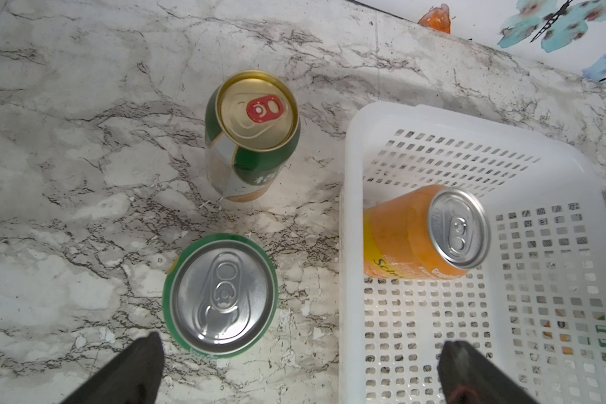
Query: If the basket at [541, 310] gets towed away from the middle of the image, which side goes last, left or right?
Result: left
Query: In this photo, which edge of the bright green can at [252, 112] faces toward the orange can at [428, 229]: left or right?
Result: right
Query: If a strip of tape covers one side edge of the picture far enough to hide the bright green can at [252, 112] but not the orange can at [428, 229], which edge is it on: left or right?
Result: left
